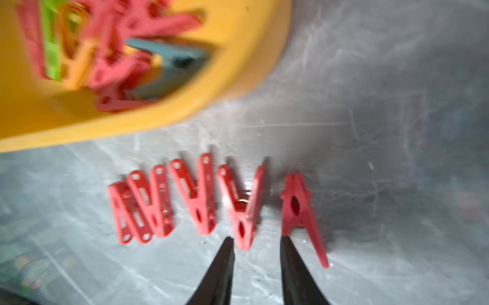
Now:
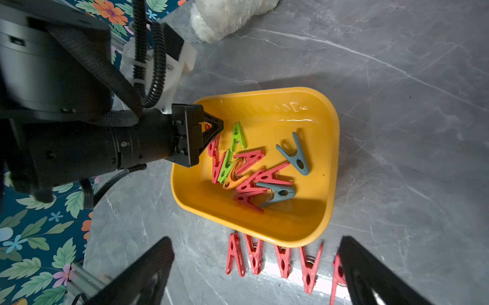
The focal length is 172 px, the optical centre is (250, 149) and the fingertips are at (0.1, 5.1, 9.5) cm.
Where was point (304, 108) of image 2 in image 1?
out of view
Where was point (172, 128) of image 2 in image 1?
out of view
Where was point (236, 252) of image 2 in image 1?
[127, 210]
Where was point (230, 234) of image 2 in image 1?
[110, 186]
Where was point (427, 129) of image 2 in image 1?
out of view
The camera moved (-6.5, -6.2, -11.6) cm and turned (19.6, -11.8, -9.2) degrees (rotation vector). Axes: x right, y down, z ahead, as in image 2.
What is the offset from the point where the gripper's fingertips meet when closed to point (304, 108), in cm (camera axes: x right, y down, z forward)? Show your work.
Same point in image 1: out of view, so can't triangulate
Depth ≈ 22.8 cm
Right of the camera ≈ 7.2 cm
Down from the camera ≈ -5.0 cm
From the fingertips = (right, down, depth) - fingertips = (7.2, -5.0, 22.8) - (0.1, 5.1, 9.5) = (7.1, -10.1, 13.3) cm
Between the fingers? no
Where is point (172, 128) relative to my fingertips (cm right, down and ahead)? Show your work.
Same point in image 1: out of view, so can't triangulate
Depth ≈ 18.3 cm
Right of the camera = (x - centre x) × depth / focal length = (172 - 250) × 18.3 / 172 = -8.3 cm
Down from the camera = (y - centre y) × depth / focal length = (128 - 149) × 18.3 / 172 = -2.2 cm
From the fingertips = (right, down, depth) - fingertips = (-8.3, -2.2, 18.3) - (0.1, 5.1, 9.5) = (-8.4, -7.3, 8.8) cm
Between the fingers? no
